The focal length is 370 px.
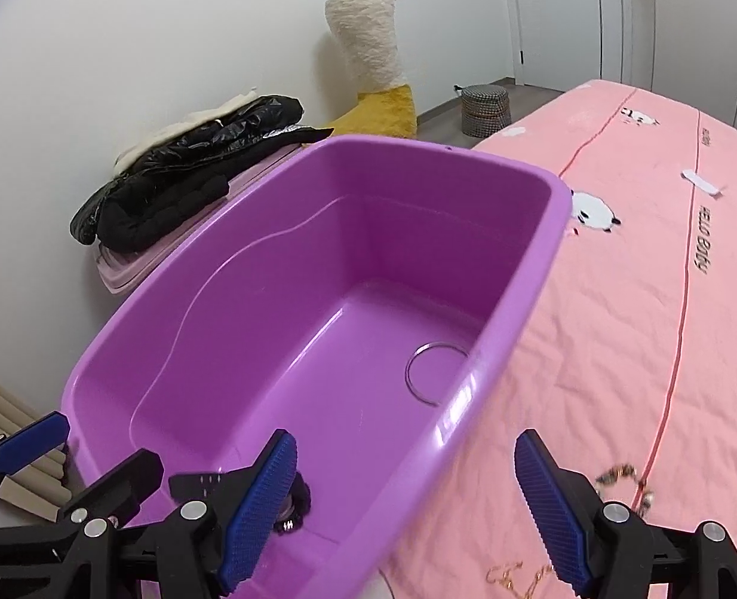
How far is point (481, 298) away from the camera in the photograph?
14.26 inches

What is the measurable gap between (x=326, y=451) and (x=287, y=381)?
9.4 centimetres

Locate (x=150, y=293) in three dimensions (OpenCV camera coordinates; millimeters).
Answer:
(-171, -10, 251)

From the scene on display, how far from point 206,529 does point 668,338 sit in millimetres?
447

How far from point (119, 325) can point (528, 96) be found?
2800 millimetres

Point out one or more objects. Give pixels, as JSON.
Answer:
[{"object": "bed", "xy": [733, 314]}, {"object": "gold chain", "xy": [524, 596]}, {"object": "bangle", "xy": [434, 370]}]

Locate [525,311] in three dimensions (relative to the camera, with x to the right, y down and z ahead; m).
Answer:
(0.076, 0.005, 0.166)

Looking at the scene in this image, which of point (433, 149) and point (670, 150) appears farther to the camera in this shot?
point (670, 150)

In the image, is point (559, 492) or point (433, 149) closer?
point (559, 492)

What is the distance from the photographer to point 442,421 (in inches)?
5.32

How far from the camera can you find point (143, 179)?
0.794m

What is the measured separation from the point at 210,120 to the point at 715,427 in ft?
4.211

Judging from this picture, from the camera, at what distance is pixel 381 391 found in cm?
35.2

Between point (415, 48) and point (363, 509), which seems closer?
point (363, 509)

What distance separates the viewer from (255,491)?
0.077 m

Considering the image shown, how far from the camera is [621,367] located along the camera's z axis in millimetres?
305

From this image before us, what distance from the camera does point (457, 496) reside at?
0.270 m

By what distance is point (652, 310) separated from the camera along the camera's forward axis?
0.339 meters
